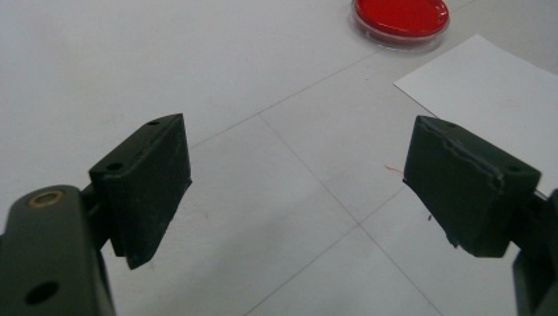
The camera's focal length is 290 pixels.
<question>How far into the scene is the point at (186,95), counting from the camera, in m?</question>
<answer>around 0.191 m</answer>
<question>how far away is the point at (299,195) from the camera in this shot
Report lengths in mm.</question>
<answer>around 153 mm</answer>
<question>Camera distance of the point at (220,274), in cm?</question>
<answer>around 13.0 cm</answer>
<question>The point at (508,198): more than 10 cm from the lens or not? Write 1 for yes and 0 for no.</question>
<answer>0</answer>
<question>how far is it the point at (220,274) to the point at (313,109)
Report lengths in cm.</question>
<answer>around 11.4 cm</answer>
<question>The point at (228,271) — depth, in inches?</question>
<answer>around 5.1 in</answer>
